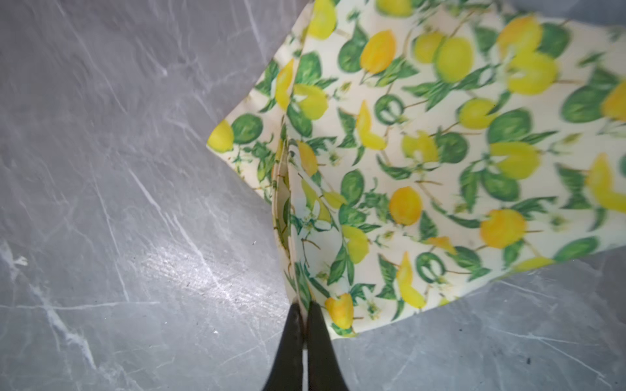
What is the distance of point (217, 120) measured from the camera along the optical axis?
15.3cm

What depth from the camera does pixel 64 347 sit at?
154mm

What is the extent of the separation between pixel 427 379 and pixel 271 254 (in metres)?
0.170

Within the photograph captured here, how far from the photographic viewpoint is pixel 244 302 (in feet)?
0.542

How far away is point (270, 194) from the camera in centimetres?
15.9

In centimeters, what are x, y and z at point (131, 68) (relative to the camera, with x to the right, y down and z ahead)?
(-11.6, -7.6, 14.5)

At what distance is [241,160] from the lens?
0.155 meters

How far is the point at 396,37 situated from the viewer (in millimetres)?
150

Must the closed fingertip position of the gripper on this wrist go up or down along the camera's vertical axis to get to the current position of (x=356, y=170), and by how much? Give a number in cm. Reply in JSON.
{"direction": "up", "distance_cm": 6.5}

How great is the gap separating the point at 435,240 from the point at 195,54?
20.8 centimetres

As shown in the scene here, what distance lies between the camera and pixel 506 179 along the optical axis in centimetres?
15.3

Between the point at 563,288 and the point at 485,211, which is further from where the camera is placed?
the point at 563,288

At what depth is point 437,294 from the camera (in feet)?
0.525

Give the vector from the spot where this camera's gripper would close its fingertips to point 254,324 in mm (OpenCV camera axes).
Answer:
(-40, 44, 72)

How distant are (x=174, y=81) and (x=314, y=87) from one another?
3.73 inches

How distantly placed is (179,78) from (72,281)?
0.150 metres

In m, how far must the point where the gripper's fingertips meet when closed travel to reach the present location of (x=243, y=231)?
0.084

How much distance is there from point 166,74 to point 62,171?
9.1 centimetres

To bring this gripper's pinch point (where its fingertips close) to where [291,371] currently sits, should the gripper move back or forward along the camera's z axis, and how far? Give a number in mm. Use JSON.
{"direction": "back", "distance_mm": 34}

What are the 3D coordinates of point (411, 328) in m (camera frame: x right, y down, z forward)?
(0.088, 0.107, 0.183)

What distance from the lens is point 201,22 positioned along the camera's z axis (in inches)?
5.82

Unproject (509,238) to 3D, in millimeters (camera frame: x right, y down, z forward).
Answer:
(141, 30, 151)

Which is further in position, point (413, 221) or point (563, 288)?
point (563, 288)

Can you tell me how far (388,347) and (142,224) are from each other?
0.210 metres
